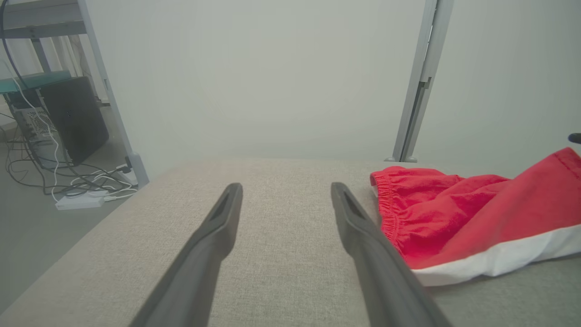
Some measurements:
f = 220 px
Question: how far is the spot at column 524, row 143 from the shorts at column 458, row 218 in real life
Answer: I'd say 76.7cm.

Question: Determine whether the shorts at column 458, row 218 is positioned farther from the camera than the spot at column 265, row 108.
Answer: No

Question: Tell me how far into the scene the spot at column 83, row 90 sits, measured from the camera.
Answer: Close to 131.9cm.

